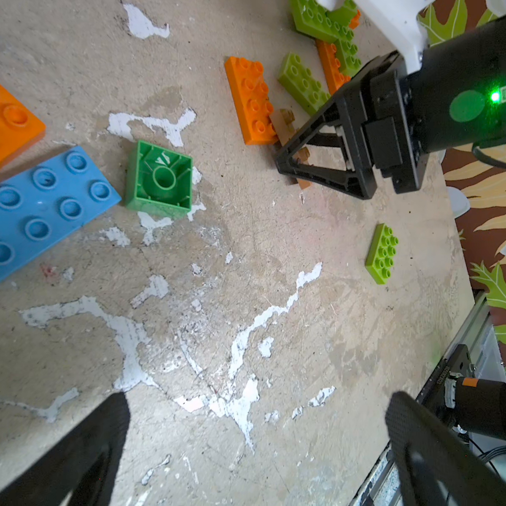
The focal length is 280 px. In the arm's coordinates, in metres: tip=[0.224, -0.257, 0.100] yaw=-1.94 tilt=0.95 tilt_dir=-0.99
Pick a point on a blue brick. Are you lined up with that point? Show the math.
Blue brick: at (13, 220)
Where the gripper would land if it went straight down: (162, 376)
Offset right in the picture ≈ -0.076 m
Offset up in the picture ≈ 0.067 m
Picture right, in the arm's axes = (cos(yaw), sin(yaw)) = (cos(-1.94), sin(-1.94)) = (-0.361, -0.933)
Picture up, in the arm's axes = (-sin(yaw), cos(yaw)) = (0.933, -0.361)
Move = offset right × picture right + offset up × picture up = -0.076 × (-0.361, -0.933) + 0.067 × (0.933, -0.361) = (0.090, 0.047) m
New position = tip + move = (0.224, -0.257) + (0.090, 0.047) = (0.314, -0.210) m
Distance to move = √(0.090² + 0.047²) = 0.102 m
Lined up (within 0.02 m)? 0.102 ≥ 0.02, so no
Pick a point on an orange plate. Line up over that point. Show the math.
Orange plate: at (244, 72)
Where the gripper would land if it went straight down: (162, 376)
Offset right in the picture ≈ 0.041 m
Offset up in the picture ≈ 0.208 m
Picture right, in the arm's axes = (cos(yaw), sin(yaw)) = (cos(-1.94), sin(-1.94)) = (-0.361, -0.933)
Picture up, in the arm's axes = (-sin(yaw), cos(yaw)) = (0.933, -0.361)
Move = offset right × picture right + offset up × picture up = 0.041 × (-0.361, -0.933) + 0.208 × (0.933, -0.361) = (0.179, -0.113) m
New position = tip + move = (0.224, -0.257) + (0.179, -0.113) = (0.403, -0.370) m
Distance to move = √(0.179² + (-0.113)²) = 0.212 m
Lined up to begin with (within 0.02 m)? 0.212 ≥ 0.02, so no
